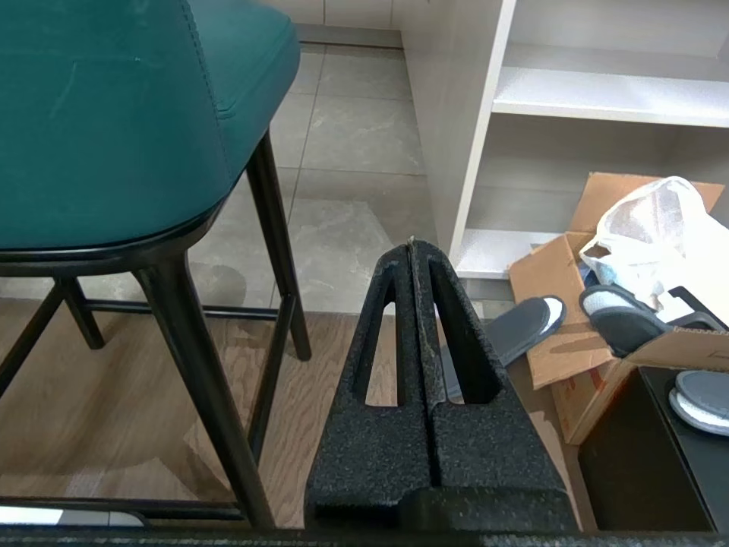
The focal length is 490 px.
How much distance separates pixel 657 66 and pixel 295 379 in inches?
37.27

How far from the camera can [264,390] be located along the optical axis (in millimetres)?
681

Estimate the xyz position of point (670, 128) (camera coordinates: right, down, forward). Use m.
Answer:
(0.741, -0.350, 1.162)

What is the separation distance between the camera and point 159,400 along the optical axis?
88.1cm

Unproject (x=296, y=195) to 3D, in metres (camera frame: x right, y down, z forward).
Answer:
(-0.194, -0.223, 1.410)

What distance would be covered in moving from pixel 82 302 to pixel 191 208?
0.659m

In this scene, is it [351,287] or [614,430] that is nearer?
[614,430]

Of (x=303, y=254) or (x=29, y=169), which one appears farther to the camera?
(x=303, y=254)

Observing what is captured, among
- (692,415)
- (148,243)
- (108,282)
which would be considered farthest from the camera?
(108,282)

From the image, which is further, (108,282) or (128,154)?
(108,282)

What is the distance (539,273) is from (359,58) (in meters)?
1.758

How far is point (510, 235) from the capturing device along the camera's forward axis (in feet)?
3.615

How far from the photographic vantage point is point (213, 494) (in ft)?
2.500

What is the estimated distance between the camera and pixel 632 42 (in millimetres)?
1037

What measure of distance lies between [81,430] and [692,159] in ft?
4.516

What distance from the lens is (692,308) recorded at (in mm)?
736

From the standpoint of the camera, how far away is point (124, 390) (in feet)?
2.935

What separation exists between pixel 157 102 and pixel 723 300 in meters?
0.869

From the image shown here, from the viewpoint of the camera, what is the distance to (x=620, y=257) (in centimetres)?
83.2

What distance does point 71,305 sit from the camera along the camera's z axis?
0.852 meters

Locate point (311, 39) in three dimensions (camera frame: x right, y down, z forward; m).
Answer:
(-0.260, -1.158, 2.419)

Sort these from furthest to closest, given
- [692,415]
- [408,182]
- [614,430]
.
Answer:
[408,182] > [614,430] > [692,415]

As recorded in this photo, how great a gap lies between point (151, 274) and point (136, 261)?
0.050 metres
